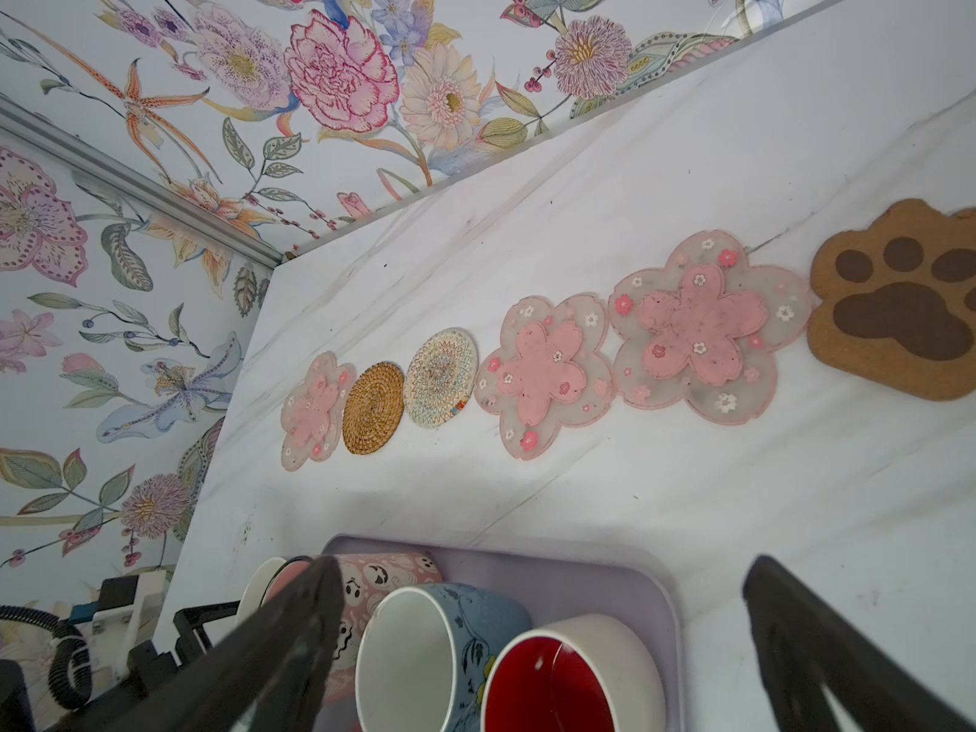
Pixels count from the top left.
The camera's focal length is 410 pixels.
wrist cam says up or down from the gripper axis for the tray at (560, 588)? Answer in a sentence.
In the wrist camera frame, the gripper points at the tray at (560, 588) by going down.
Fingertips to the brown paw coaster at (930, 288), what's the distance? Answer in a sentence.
The brown paw coaster at (930, 288) sits 30.4 cm from the gripper's fingertips.
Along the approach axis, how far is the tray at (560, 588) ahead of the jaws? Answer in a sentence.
The approach-axis offset between the TCP and the tray at (560, 588) is 13.5 cm.
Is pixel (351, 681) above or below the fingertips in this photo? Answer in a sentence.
Pixel (351, 681) appears below the fingertips in the photo.
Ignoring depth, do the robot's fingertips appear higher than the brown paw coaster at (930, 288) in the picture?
No.
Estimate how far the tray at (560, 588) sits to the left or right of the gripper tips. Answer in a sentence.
Seen from the wrist camera, the tray at (560, 588) is offset from the fingertips by 1.9 cm to the right.
